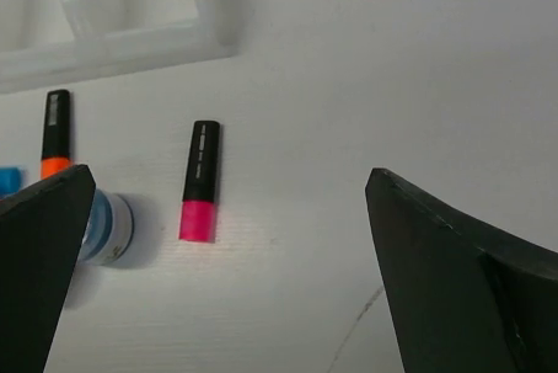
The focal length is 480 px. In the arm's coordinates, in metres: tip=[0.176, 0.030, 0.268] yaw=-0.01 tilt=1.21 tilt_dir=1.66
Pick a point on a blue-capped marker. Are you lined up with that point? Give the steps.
Blue-capped marker: at (1, 182)
Where the gripper would land if it went straight down: (323, 242)
Gap right in the picture ≈ -0.298 m
Gap up in the picture ≈ 0.056 m
Picture right, in the arm's axes = (cos(yaw), sin(yaw)) = (cos(-0.01), sin(-0.01)) = (1.000, -0.010)
Picture up, in the arm's axes = (-sin(yaw), cos(yaw)) = (0.010, 1.000)
Move = gap right × picture right + gap up × picture up = -0.298 × (1.000, -0.010) + 0.056 × (0.010, 1.000) = (-0.297, 0.059) m
Goal = tip + move = (0.176, 0.030) + (-0.297, 0.059) = (-0.121, 0.089) m
Length of the move = √((-0.297)² + 0.059²) = 0.303 m
Lined up (within 0.02 m)? 0.303 ≥ 0.02, so no
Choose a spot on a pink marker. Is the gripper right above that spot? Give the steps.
Pink marker: at (198, 216)
Where the gripper would land if it went straight down: (323, 242)
Gap right in the picture ≈ -0.100 m
Gap up in the picture ≈ 0.021 m
Picture right, in the arm's axes = (cos(yaw), sin(yaw)) = (cos(-0.01), sin(-0.01)) = (1.000, -0.010)
Picture up, in the arm's axes = (-sin(yaw), cos(yaw)) = (0.010, 1.000)
Move = gap right × picture right + gap up × picture up = -0.100 × (1.000, -0.010) + 0.021 × (0.010, 1.000) = (-0.100, 0.022) m
Goal = tip + move = (0.176, 0.030) + (-0.100, 0.022) = (0.076, 0.052) m
Length of the move = √((-0.100)² + 0.022²) = 0.102 m
Lined up (within 0.02 m)? 0.102 ≥ 0.02, so no
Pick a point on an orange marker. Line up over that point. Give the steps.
Orange marker: at (55, 152)
Where the gripper would land if it went straight down: (323, 242)
Gap right in the picture ≈ -0.242 m
Gap up in the picture ≈ 0.084 m
Picture right, in the arm's axes = (cos(yaw), sin(yaw)) = (cos(-0.01), sin(-0.01)) = (1.000, -0.010)
Picture up, in the arm's axes = (-sin(yaw), cos(yaw)) = (0.010, 1.000)
Move = gap right × picture right + gap up × picture up = -0.242 × (1.000, -0.010) + 0.084 × (0.010, 1.000) = (-0.241, 0.086) m
Goal = tip + move = (0.176, 0.030) + (-0.241, 0.086) = (-0.065, 0.116) m
Length of the move = √((-0.241)² + 0.086²) = 0.256 m
Lined up before the move (within 0.02 m)? 0.256 ≥ 0.02, so no
